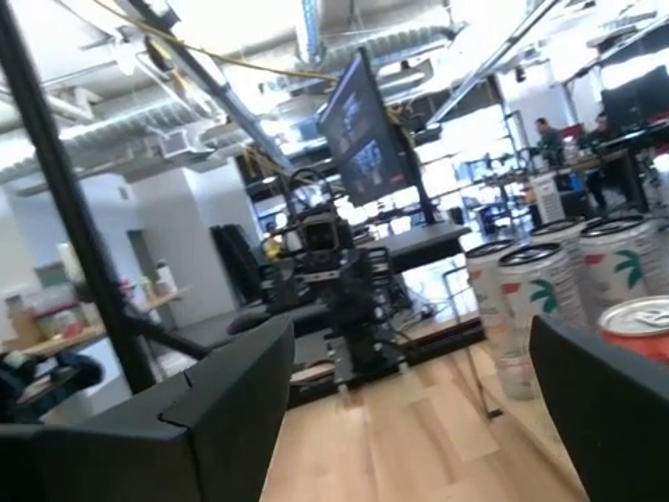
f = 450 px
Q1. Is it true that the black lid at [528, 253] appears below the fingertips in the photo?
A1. No.

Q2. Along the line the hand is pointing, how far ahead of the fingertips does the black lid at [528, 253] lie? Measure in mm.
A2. Looking down the gripper's axis, the fingertips are behind the black lid at [528, 253] by 257 mm.

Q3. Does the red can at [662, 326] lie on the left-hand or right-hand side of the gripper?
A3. To line up with the red can at [662, 326], the gripper must shift right.

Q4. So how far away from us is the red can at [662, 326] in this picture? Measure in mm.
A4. The distance from the camera to the red can at [662, 326] comes out to 243 mm.

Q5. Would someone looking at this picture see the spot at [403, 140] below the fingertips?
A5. No.

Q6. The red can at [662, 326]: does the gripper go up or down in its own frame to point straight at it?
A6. In the end effector's frame, the vertical direction toward the red can at [662, 326] is down.

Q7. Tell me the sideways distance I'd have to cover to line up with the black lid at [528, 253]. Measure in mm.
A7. Laterally, the black lid at [528, 253] lies away from the gripper tips by 114 mm to the right.

